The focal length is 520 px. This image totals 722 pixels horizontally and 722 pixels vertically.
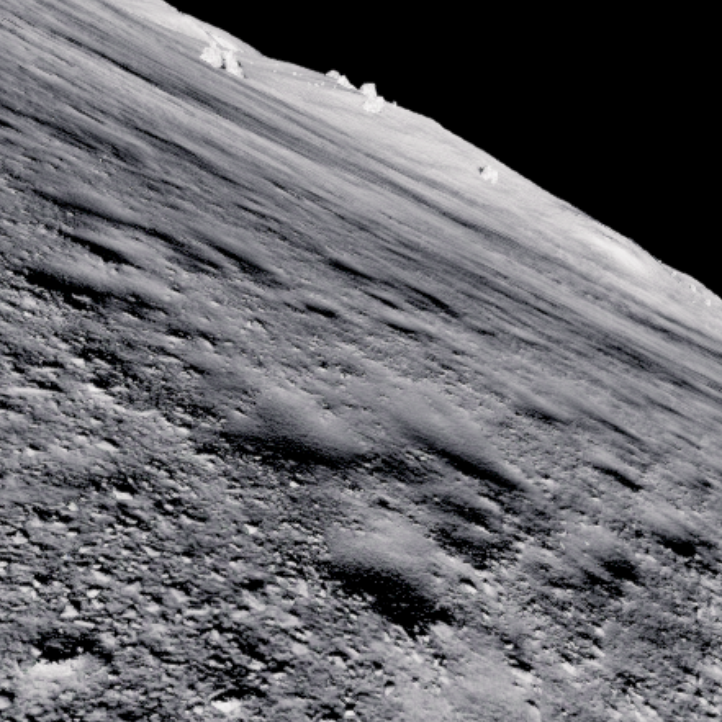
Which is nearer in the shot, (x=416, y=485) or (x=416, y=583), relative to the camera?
(x=416, y=583)

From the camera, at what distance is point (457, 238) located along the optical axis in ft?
77.0

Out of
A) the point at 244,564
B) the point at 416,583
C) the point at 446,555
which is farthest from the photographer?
the point at 446,555

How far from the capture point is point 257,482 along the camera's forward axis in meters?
3.06

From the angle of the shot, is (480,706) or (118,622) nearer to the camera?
(118,622)

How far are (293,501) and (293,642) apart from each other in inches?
35.5

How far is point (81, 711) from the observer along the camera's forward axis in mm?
1706

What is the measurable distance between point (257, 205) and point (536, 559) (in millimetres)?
8612

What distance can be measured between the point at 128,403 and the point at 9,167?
14.3 ft

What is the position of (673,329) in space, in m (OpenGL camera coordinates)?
(23.24, 2.31, -37.00)

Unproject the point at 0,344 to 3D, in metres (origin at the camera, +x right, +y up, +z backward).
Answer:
(-2.04, 0.09, -3.18)

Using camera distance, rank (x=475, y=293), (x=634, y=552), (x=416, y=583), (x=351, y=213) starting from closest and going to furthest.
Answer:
(x=416, y=583) < (x=634, y=552) < (x=475, y=293) < (x=351, y=213)

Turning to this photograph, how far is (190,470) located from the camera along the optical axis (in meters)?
2.91

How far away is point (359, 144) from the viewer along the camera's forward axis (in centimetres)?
6601

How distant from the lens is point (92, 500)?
246cm

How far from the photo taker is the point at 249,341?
474 cm

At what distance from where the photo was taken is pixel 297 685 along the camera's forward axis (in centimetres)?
206

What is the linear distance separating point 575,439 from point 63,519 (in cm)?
554

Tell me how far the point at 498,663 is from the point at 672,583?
2.41 metres

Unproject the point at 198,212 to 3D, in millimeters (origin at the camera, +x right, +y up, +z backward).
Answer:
(-2350, 2198, -7954)

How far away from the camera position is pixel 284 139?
2853cm

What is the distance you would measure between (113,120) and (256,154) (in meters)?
6.37

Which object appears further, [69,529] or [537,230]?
[537,230]
